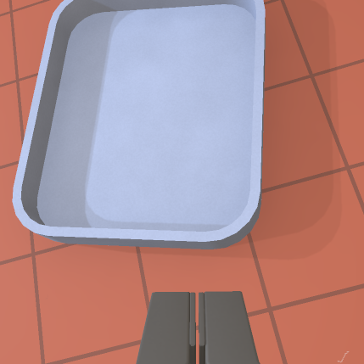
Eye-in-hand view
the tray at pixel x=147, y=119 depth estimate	19 cm
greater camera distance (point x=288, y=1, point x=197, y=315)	point x=288, y=1
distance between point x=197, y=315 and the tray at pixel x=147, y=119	9 cm
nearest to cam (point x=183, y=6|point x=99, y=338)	point x=99, y=338
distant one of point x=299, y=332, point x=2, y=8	point x=2, y=8
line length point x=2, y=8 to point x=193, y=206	16 cm
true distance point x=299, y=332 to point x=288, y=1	15 cm
